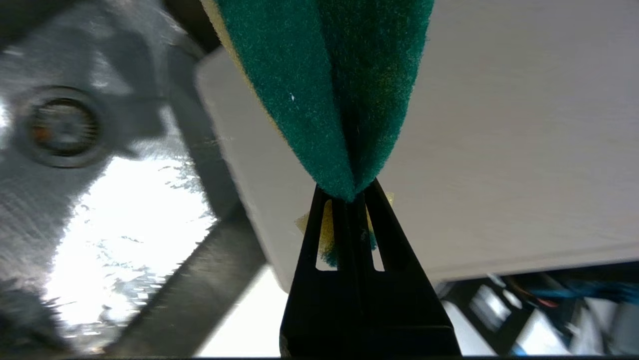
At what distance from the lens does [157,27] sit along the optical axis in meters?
0.53

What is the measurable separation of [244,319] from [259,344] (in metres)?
0.04

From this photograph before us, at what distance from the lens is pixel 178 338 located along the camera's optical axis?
54.5cm

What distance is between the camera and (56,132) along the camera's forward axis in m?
0.49

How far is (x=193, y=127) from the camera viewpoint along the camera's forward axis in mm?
576

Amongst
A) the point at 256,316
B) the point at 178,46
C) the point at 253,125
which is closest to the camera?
the point at 253,125

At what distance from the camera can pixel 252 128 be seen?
283 millimetres

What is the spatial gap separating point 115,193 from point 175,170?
0.10 metres

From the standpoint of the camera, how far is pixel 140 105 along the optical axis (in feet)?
1.80

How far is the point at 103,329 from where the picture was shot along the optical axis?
0.50 m

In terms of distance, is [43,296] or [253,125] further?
[43,296]

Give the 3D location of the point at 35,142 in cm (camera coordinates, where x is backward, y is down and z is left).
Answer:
(-47.6, -6.5, 42.1)

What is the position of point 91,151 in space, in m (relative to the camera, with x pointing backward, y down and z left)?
(-0.515, -0.055, 0.364)

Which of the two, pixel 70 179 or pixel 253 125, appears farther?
pixel 70 179

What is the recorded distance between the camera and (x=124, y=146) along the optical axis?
1.764 ft

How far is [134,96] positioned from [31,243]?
0.27 meters

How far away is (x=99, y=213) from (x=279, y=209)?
1.262 feet
